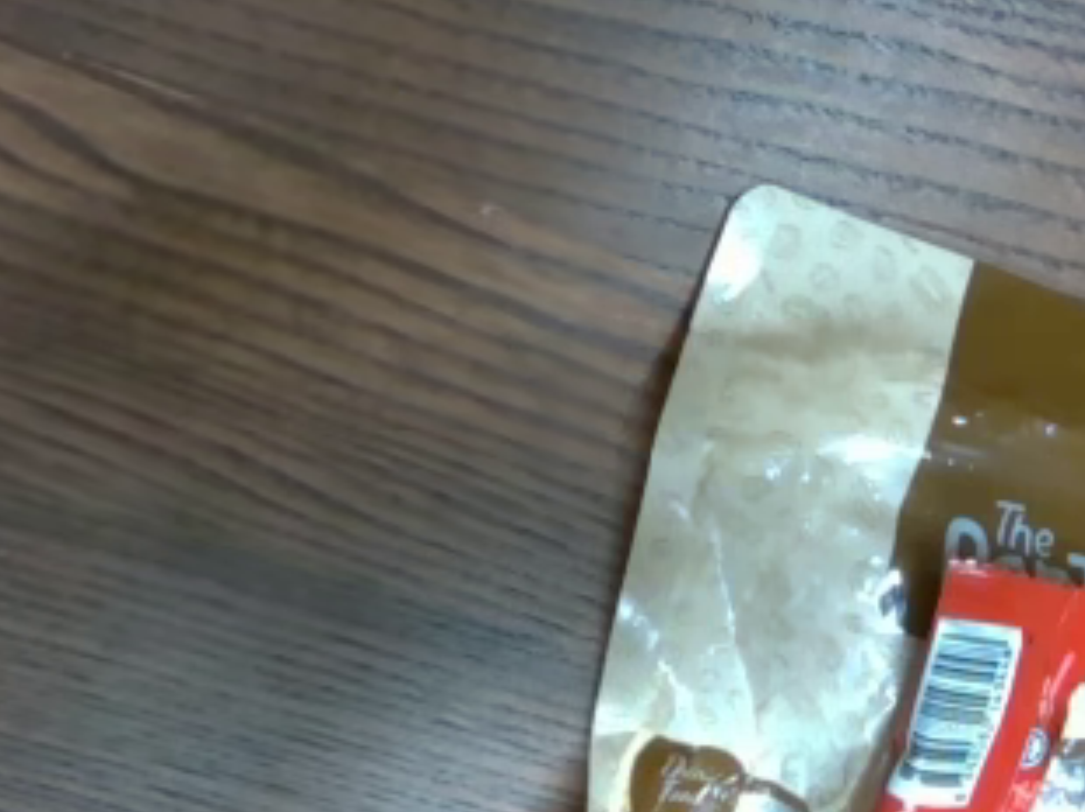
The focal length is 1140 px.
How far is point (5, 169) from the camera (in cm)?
18.4
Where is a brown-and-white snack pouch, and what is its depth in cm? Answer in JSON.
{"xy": [922, 414], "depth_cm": 19.9}
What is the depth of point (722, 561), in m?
0.209
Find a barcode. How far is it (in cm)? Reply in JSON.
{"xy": [978, 645], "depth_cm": 19.0}
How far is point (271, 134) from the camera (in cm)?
18.6
